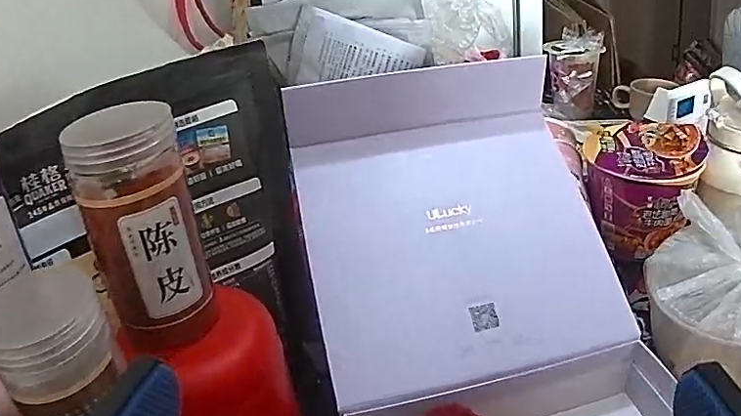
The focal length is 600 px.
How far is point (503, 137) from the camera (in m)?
0.509
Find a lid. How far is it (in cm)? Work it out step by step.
Pixel: (459, 266)
Edge pixels: (307, 251), (583, 197)
Size in pixels = √((583 - 307)² + (251 - 197)²) = 281 px
Real size ≈ 22.2 cm
Distance = focal length × real size / size in pixels = 600 × 22.2 / 281 = 47.4 cm
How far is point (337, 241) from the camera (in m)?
0.441
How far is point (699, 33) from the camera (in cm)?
280.8
